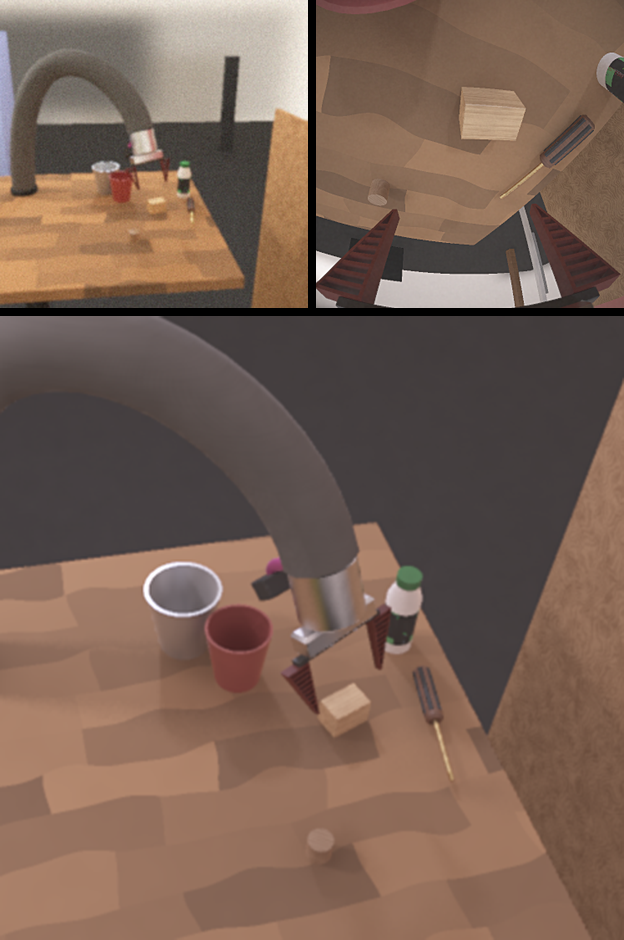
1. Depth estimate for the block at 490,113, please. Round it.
6 inches
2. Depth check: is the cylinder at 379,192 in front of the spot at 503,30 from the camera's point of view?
No
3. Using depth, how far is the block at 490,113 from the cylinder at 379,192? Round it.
7 inches
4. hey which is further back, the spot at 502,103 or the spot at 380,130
The spot at 380,130
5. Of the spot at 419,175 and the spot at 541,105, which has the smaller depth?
The spot at 541,105
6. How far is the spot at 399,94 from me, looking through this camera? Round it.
6 inches
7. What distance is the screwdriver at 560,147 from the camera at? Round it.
8 inches
